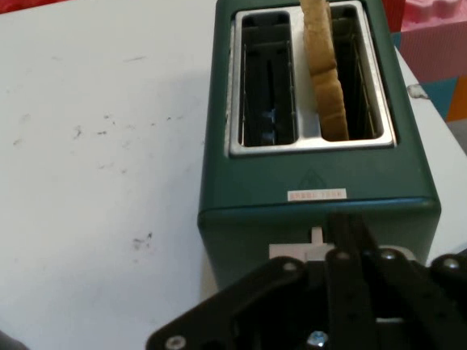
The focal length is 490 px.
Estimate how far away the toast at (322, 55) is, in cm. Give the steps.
Real size ≈ 1.5 cm
Endpoints: (307, 58), (335, 54)
Size in pixels = √((335 − 307)² + (58 − 54)²) = 28 px
Distance = focal length × real size / size in pixels = 490 × 1.5 / 28 = 26.2 cm
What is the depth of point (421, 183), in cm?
25.3
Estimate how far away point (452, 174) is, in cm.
44.2
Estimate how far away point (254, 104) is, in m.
0.406
